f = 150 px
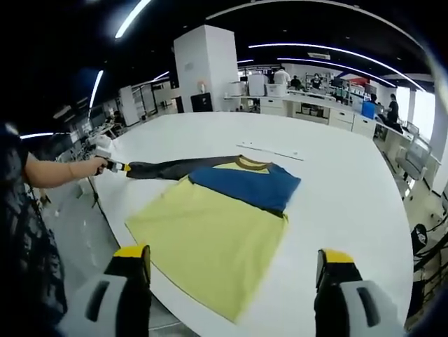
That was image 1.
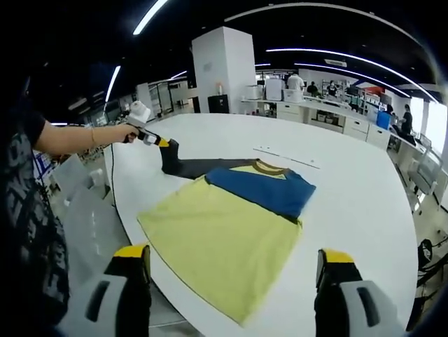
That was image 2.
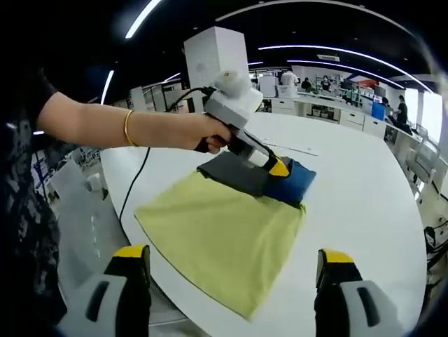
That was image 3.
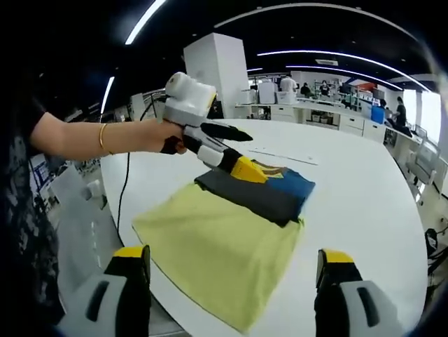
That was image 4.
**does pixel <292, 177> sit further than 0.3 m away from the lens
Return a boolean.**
true

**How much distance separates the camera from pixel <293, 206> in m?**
approx. 0.310 m

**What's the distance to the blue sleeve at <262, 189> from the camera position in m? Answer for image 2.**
approx. 0.396 m

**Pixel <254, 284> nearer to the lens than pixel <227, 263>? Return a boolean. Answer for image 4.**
true

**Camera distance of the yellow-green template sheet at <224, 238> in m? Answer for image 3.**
approx. 0.257 m

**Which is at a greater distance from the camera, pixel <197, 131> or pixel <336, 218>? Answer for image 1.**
pixel <197, 131>

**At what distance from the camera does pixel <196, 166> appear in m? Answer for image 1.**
approx. 0.510 m

